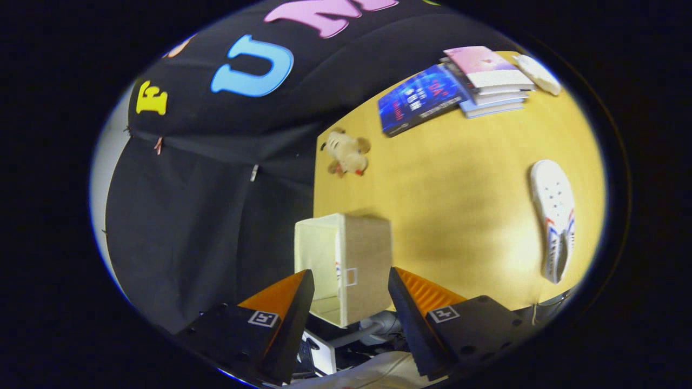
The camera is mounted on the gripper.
1. Tell me the distance from the viewpoint to the yellow table at pixel (459, 183).
The range from the camera to the yellow table at pixel (459, 183) is 32.6 cm.
2. How far does the camera sit from the beige fabric storage box at pixel (367, 259)?
The beige fabric storage box at pixel (367, 259) sits 35.1 cm from the camera.
3. Looking from the camera, how much further away is the small plush toy at pixel (346, 152) than the blue book at pixel (419, 100)?
The distance from the camera to the small plush toy at pixel (346, 152) exceeds that to the blue book at pixel (419, 100) by 18.7 cm.
4. Say which is nearer to the lens: point (266, 79) or point (406, 282).
Between point (266, 79) and point (406, 282), the one closer to the camera is point (406, 282).
